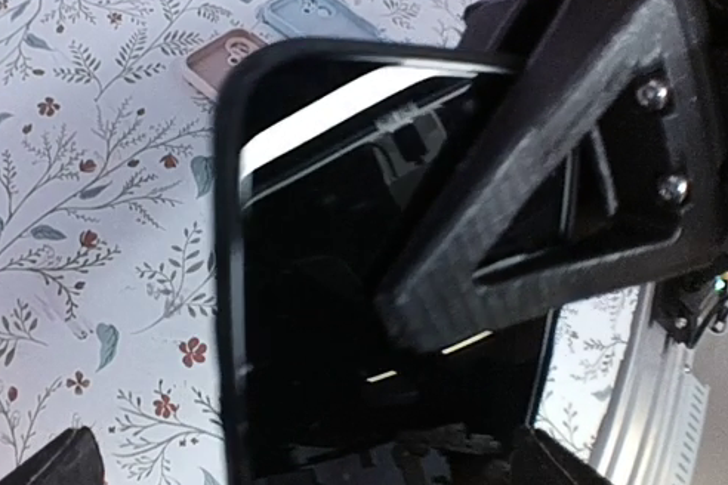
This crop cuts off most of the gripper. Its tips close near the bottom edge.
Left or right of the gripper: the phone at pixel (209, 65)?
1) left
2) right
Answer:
1
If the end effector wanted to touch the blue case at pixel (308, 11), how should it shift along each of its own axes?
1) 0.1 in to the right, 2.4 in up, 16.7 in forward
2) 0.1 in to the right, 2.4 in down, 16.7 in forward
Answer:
1
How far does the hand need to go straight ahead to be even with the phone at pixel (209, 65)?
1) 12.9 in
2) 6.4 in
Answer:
1
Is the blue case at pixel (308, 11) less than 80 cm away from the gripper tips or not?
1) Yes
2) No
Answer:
1
